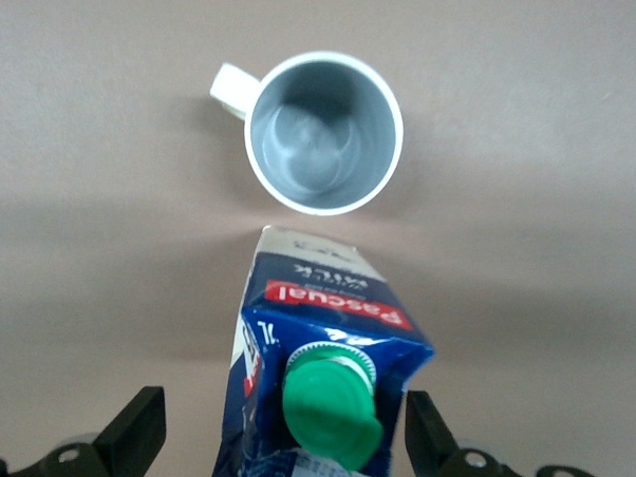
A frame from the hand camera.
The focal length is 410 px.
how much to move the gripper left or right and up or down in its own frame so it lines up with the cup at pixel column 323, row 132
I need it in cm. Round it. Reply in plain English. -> In the gripper's frame, pointing the fingers straight at the cup at pixel column 323, row 132 calls for a shift of 2 cm right and 14 cm up.
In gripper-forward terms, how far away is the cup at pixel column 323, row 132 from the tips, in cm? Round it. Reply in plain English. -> In the pointing direction, the distance still to close between the jaws and the cup at pixel column 323, row 132 is 15 cm.
